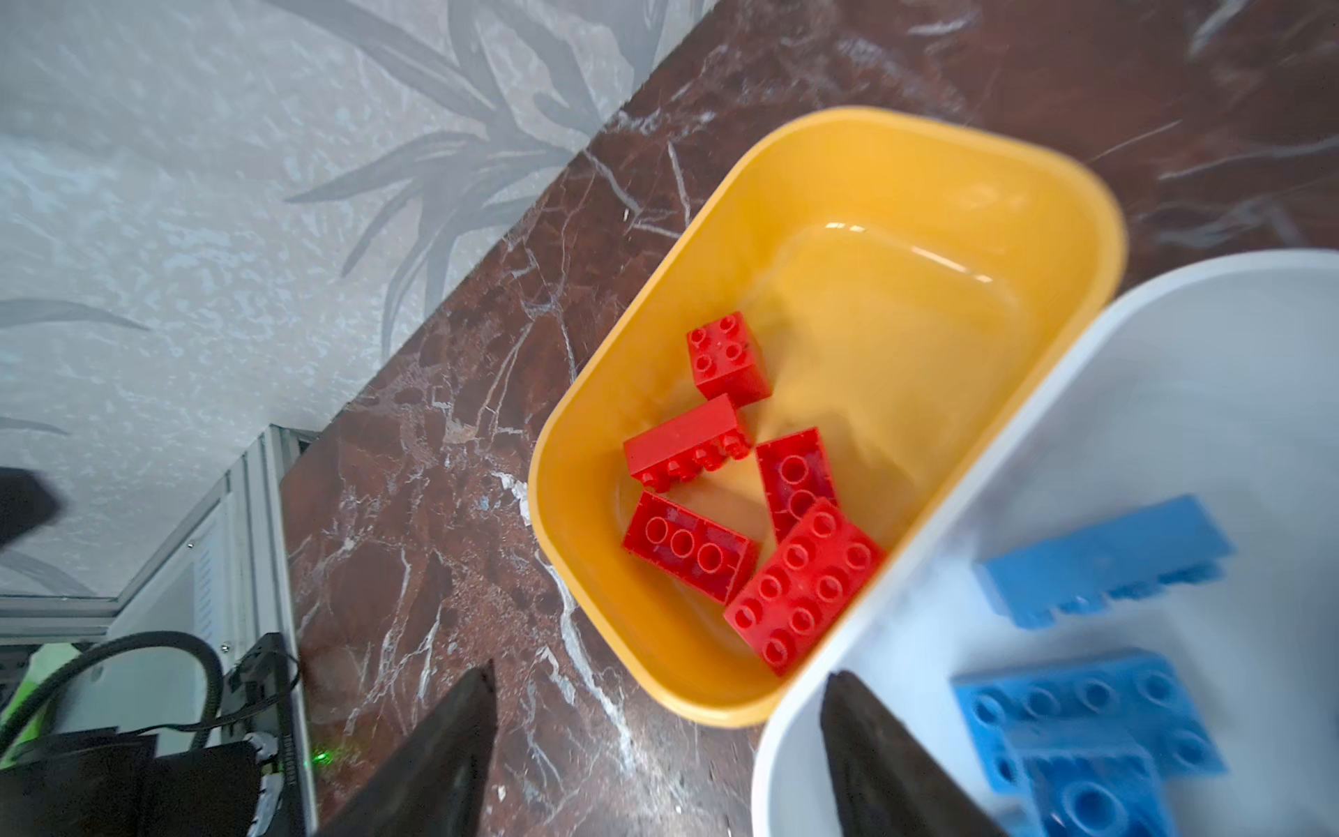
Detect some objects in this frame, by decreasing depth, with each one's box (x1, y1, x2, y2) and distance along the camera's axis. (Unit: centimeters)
1. yellow plastic bin: [529, 108, 1126, 727]; 24.6 cm
2. red toy brick: [624, 395, 752, 492]; 24.1 cm
3. red toy brick: [687, 311, 771, 407]; 23.5 cm
4. red toy brick: [623, 492, 759, 604]; 23.4 cm
5. red toy brick: [755, 428, 837, 543]; 22.3 cm
6. red toy brick: [725, 499, 884, 676]; 18.5 cm
7. blue toy brick: [975, 495, 1234, 629]; 15.4 cm
8. blue toy brick: [952, 650, 1226, 794]; 15.1 cm
9. blue toy brick: [1020, 748, 1179, 837]; 13.9 cm

